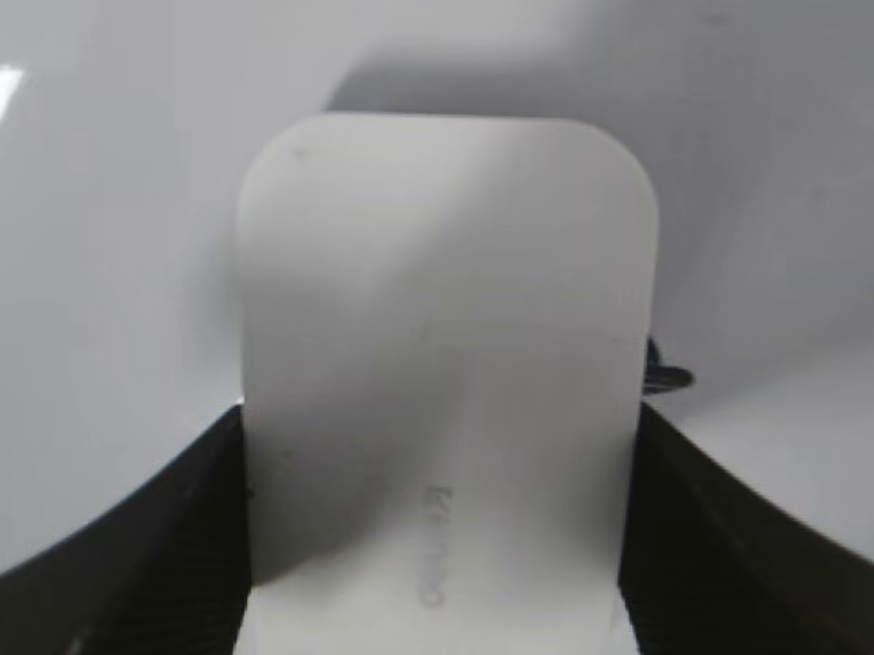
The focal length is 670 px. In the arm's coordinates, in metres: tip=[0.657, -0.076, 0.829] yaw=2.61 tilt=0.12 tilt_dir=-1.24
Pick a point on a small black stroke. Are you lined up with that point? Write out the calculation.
Small black stroke: pixel (665, 371)
Going straight down, the gripper lands at: (433, 443)
Offset right in the picture ≈ 0.051 m
Offset up in the picture ≈ -0.004 m
Picture right, in the arm's axes = (cos(yaw), sin(yaw)) = (cos(2.61), sin(2.61)) = (-0.862, 0.507)
Picture up, in the arm's axes = (-sin(yaw), cos(yaw)) = (-0.507, -0.862)
Move = offset right · picture right + offset up · picture up = 0.051 · (-0.862, 0.507) + (-0.004) · (-0.507, -0.862) = (-0.042, 0.029) m
New position = tip + move = (0.657, -0.076) + (-0.042, 0.029) = (0.615, -0.047) m
Distance to move = √((-0.042)² + 0.029²) = 0.051 m
Lined up (within 0.02 m)? 0.051 ≥ 0.02, so no
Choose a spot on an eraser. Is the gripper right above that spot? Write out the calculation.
Eraser: pixel (440, 341)
Going straight down, the gripper lands at: (433, 443)
Offset right in the picture ≈ 0.001 m
Offset up in the picture ≈ 0.027 m
Picture right, in the arm's axes = (cos(yaw), sin(yaw)) = (cos(2.61), sin(2.61)) = (-0.862, 0.507)
Picture up, in the arm's axes = (-sin(yaw), cos(yaw)) = (-0.507, -0.862)
Move = offset right · picture right + offset up · picture up = 0.001 · (-0.862, 0.507) + 0.027 · (-0.507, -0.862) = (-0.015, -0.023) m
New position = tip + move = (0.657, -0.076) + (-0.015, -0.023) = (0.642, -0.099) m
Distance to move = √((-0.015)² + (-0.023)²) = 0.027 m
Lined up (within 0.02 m)? 0.027 ≥ 0.02, so no
